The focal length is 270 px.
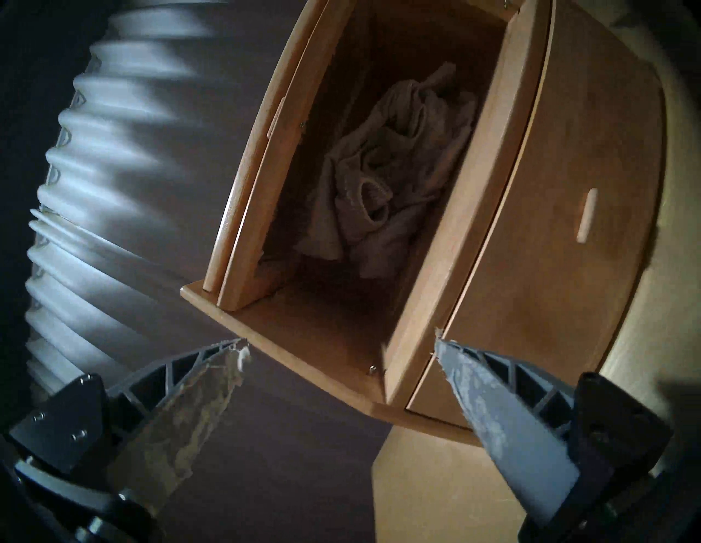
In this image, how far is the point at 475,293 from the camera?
0.186m

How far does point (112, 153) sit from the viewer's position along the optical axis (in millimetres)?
1120

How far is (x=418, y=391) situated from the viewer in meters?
0.201

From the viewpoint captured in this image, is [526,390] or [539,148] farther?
[539,148]

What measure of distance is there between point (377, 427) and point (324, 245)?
37.51 inches

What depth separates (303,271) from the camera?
0.440 metres

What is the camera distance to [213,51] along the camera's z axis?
3.350ft

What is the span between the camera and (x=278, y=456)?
1051 millimetres

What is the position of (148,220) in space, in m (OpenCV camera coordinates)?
(-0.921, -0.231, 1.137)

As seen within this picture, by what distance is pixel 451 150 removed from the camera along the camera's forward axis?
25.2cm

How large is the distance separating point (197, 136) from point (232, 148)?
0.615 ft

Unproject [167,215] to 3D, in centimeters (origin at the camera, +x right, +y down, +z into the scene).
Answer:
(-81.1, -24.7, 112.7)

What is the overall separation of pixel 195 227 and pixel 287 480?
1.194 metres

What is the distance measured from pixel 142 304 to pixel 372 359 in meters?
1.342

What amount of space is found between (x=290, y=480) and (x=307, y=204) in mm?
1272

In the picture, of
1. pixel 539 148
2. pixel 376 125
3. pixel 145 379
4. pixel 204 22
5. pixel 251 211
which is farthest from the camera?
pixel 204 22

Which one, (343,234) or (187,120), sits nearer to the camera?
(343,234)

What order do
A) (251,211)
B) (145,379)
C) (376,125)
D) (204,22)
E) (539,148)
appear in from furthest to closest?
(204,22) > (376,125) > (251,211) > (539,148) > (145,379)

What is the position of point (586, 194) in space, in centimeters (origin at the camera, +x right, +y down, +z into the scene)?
(17.8, -5.6, 16.8)

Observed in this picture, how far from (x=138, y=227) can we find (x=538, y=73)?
1.496 m

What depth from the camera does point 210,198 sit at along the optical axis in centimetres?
110.3

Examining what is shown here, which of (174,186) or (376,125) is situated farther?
(174,186)

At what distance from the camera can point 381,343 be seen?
0.302m
